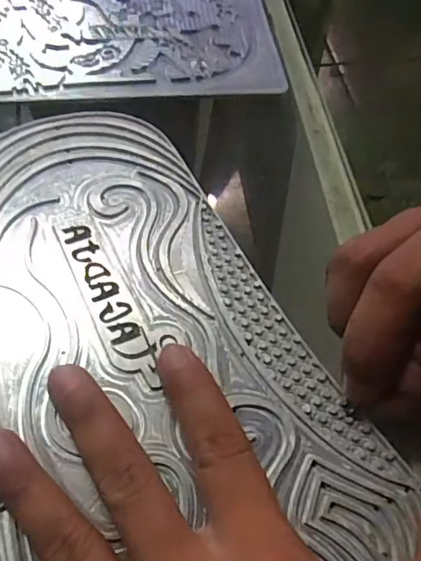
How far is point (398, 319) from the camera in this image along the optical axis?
16.5 cm

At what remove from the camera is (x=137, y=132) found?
24.3cm

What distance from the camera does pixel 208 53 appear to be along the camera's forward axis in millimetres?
282

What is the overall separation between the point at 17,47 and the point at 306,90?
0.161 m

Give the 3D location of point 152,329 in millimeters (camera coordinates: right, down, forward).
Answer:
(-23, 19, 188)

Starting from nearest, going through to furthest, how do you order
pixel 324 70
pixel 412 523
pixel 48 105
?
pixel 412 523 < pixel 48 105 < pixel 324 70

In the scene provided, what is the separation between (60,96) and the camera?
25.2 cm

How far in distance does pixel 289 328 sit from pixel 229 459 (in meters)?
0.066

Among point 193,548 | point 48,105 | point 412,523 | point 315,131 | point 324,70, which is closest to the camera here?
point 193,548

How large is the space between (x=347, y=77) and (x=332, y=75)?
0.146ft

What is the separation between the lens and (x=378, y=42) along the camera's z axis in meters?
1.655

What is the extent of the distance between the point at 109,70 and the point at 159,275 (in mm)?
133

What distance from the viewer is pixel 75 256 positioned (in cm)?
20.0

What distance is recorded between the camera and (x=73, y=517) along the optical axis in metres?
0.137

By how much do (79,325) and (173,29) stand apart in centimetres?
19.5

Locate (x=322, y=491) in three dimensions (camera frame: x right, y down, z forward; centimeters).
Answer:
(3.5, 7.0, 16.9)

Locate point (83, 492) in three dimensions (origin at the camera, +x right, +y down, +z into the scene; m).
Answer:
(-0.042, 0.069, 0.154)

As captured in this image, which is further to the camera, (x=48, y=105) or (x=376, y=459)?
(x=48, y=105)

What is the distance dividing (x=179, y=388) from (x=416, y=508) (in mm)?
85

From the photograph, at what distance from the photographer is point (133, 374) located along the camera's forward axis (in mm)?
178

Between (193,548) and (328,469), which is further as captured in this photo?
(328,469)

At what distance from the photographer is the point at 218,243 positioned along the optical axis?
0.216m

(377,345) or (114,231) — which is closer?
(377,345)
